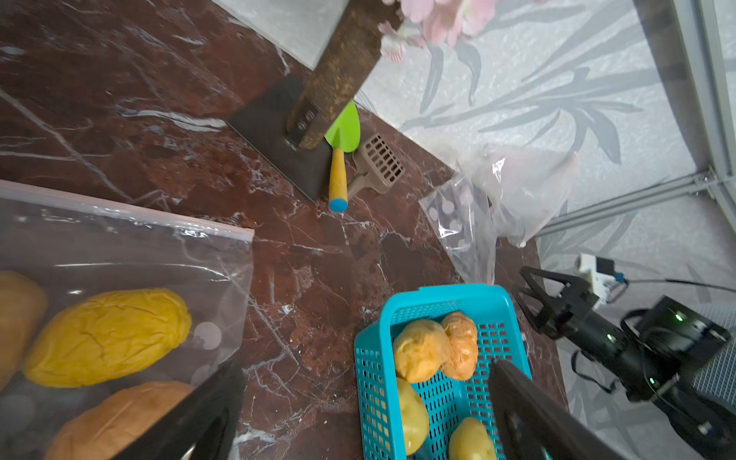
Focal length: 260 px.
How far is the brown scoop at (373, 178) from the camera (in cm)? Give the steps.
True span ≈ 8.0 cm
Edges: (353, 153), (384, 193)
Span in pixels = √((384 − 353)² + (193 − 153)²) = 51 px
Depth = focal length × true span ÷ span in pixels = 260 × 8.0 ÷ 51 = 40.8 cm
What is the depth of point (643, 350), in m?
0.356
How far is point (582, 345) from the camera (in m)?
0.391
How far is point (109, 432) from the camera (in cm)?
16.2
